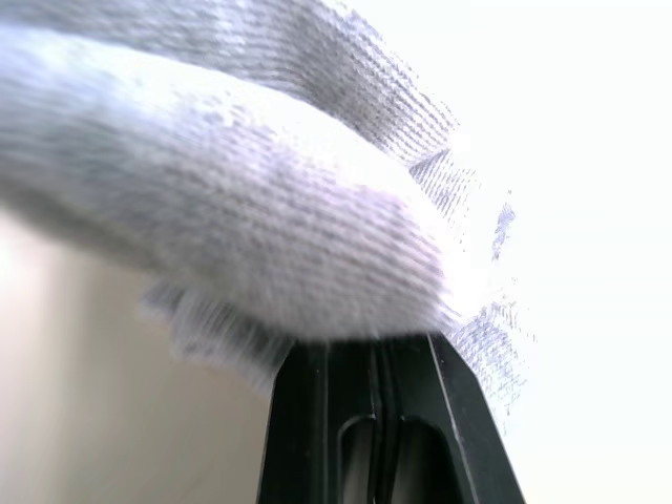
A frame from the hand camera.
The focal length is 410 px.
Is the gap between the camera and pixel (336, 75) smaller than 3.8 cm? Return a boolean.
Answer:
false
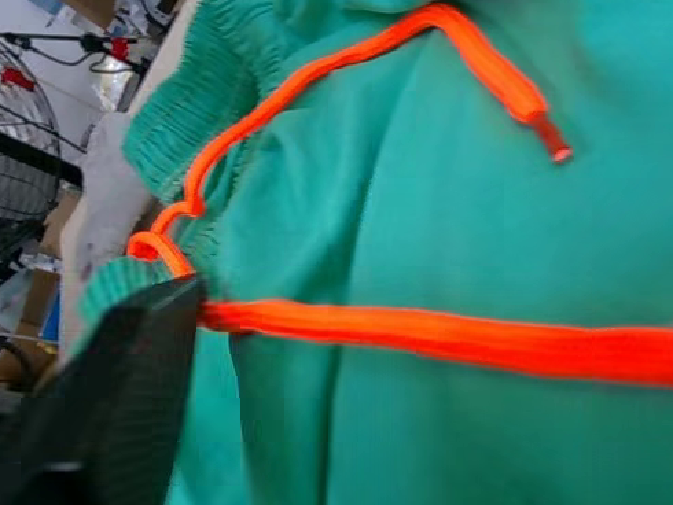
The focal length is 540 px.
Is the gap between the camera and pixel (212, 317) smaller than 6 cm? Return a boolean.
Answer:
false
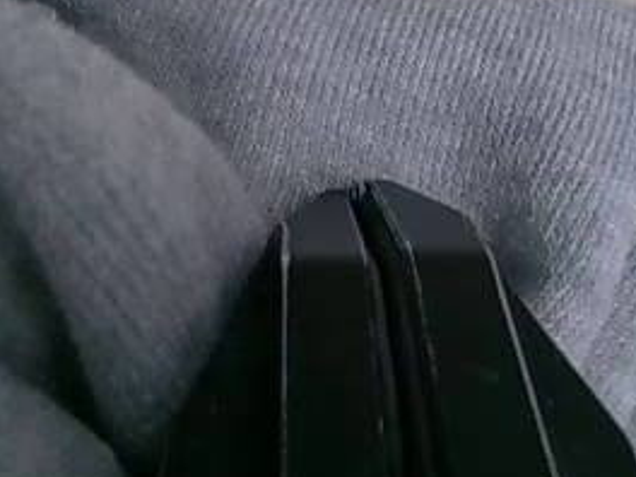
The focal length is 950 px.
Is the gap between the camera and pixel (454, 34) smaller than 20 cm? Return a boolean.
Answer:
true
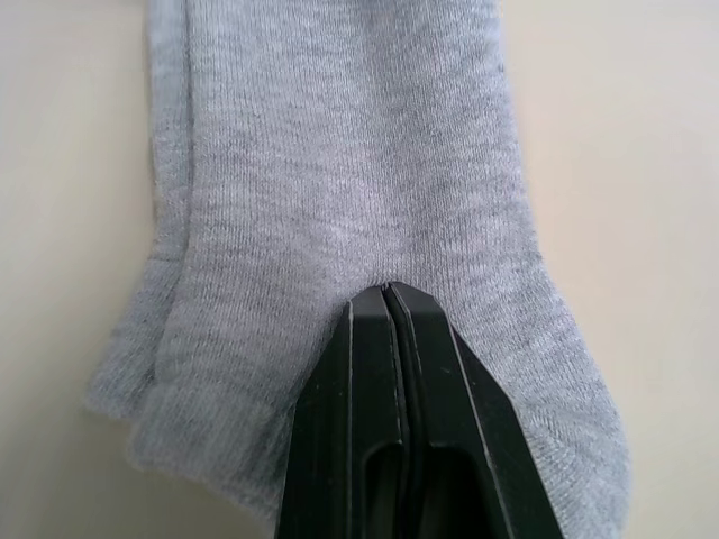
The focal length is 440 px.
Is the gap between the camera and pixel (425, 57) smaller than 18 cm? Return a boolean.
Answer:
true
